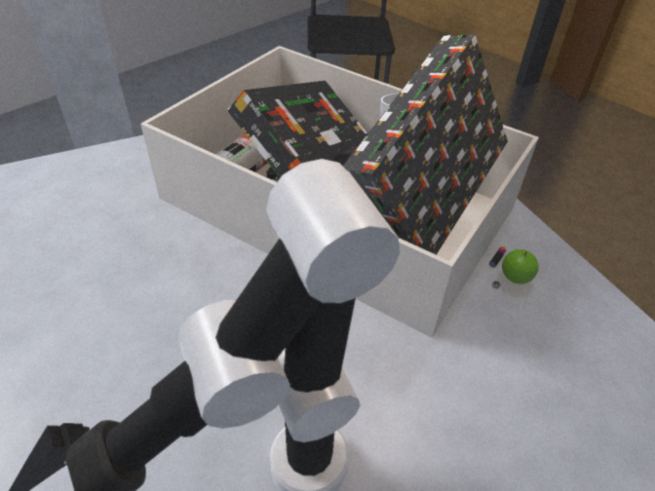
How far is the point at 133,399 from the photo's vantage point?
2.527ft

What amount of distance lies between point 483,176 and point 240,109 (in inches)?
17.37

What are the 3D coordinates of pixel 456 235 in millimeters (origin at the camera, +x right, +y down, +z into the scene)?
(251, -20, 1025)

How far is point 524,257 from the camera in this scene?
2.986 ft

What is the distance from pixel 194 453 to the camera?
0.717 meters

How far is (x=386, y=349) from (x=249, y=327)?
1.460 ft

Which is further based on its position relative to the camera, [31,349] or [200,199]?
[200,199]

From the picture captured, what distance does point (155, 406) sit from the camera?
0.471 meters

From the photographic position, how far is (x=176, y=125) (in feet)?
3.367

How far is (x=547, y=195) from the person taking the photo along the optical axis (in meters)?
2.613

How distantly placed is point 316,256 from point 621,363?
688 millimetres

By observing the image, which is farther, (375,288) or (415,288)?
(375,288)

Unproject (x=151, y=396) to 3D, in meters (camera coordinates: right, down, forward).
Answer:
(-0.153, 0.133, 0.477)

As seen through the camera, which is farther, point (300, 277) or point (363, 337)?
point (363, 337)

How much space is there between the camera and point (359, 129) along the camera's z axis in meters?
1.124

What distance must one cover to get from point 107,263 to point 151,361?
0.231 m

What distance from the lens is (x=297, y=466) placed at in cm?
65.0
